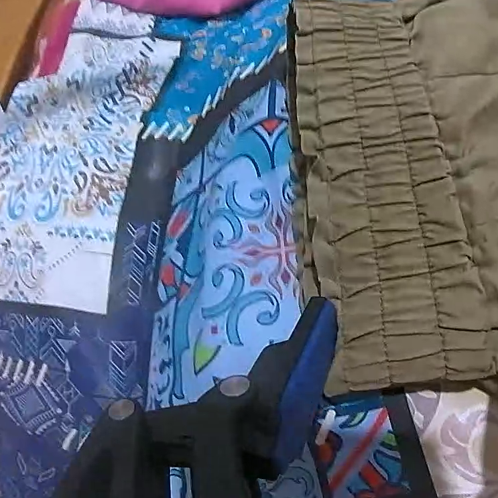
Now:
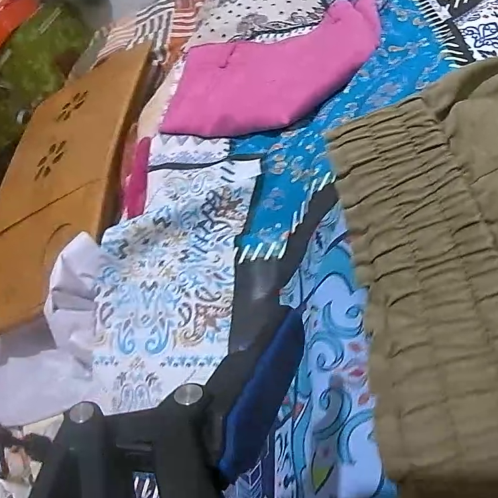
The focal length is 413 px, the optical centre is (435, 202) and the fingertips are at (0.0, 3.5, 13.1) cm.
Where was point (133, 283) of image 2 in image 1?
[33, 144]
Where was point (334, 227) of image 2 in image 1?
[252, 113]
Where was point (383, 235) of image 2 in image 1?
[332, 103]
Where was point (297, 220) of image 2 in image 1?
[209, 104]
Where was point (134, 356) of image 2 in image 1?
[22, 222]
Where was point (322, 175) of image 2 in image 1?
[246, 65]
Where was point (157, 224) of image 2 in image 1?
[69, 86]
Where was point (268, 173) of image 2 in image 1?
[187, 57]
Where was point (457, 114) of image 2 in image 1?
[421, 21]
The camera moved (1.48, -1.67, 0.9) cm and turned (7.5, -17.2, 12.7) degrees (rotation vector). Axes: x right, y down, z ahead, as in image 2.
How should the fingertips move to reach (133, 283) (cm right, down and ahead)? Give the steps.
In image 1: (33, 144)
Lens distortion: too large to triangulate
Estimated depth: about 23.9 cm
Right of the camera: about -22.3 cm
Down from the camera: about 5.9 cm
Offset = (right, down, depth) - fingertips = (-22.3, 5.9, 23.9) - (0.0, 3.5, 13.1) = (-22.3, 2.4, 10.8) cm
Between the fingers? no
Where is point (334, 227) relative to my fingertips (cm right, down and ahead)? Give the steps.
In image 1: (252, 113)
Lens distortion: too large to triangulate
Estimated depth: about 20.7 cm
Right of the camera = (x - centre x) * depth / focal length = (334 - 435) * 20.7 / 413 = -5.1 cm
Down from the camera = (y - centre y) * depth / focal length = (227 - 202) * 20.7 / 413 = 1.3 cm
Offset = (right, down, depth) - fingertips = (-5.1, 1.3, 20.7) - (0.0, 3.5, 13.1) = (-5.1, -2.2, 7.6) cm
Between the fingers? no
